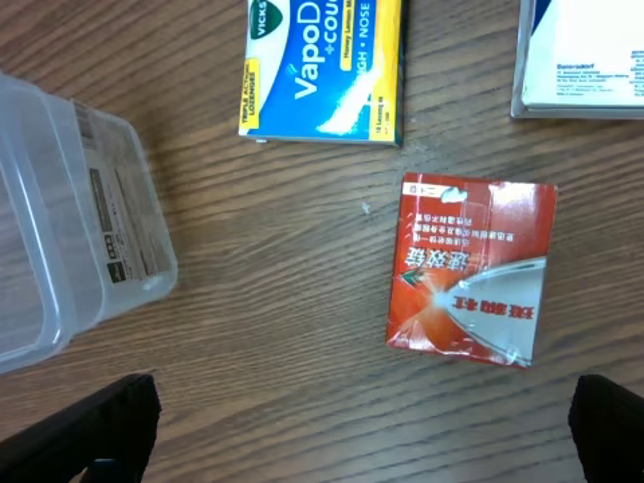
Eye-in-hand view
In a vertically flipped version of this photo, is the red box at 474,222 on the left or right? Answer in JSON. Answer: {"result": "right"}
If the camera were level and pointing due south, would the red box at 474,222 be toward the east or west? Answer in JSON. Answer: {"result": "west"}
